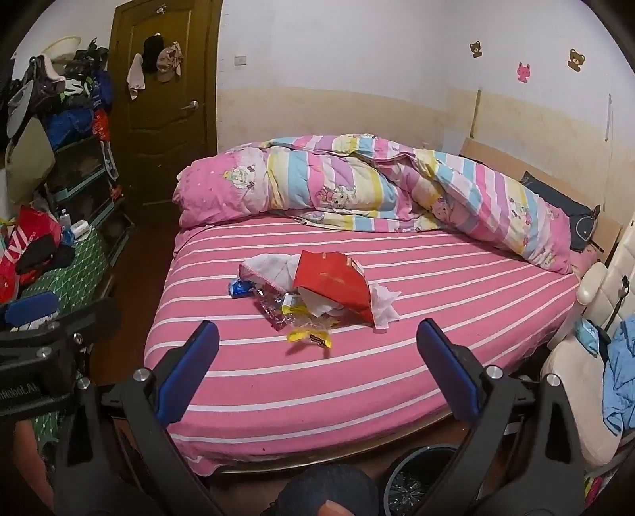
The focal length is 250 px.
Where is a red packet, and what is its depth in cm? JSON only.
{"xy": [331, 274], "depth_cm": 47.3}
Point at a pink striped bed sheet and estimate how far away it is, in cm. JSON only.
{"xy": [268, 398], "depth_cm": 36.5}
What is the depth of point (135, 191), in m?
1.541
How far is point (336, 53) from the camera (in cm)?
138.5
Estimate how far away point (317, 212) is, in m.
0.838
